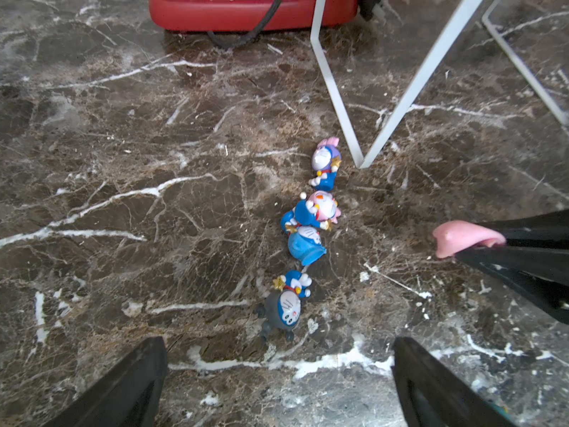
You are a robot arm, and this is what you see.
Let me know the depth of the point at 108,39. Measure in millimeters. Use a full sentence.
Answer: From the lens, the point at 108,39 is about 308 millimeters away.
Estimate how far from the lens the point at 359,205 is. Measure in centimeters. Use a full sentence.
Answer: The point at 359,205 has a depth from the camera of 24.8 centimeters.
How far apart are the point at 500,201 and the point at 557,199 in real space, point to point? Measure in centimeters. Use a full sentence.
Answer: The direct distance between the point at 500,201 and the point at 557,199 works out to 6.8 centimeters.
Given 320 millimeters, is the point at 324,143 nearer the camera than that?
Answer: Yes.
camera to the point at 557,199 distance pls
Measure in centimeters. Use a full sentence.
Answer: Along the camera's viewing axis, the point at 557,199 is 27.0 centimeters out.
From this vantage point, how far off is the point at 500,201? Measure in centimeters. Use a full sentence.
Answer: The depth of the point at 500,201 is 26.3 centimeters.
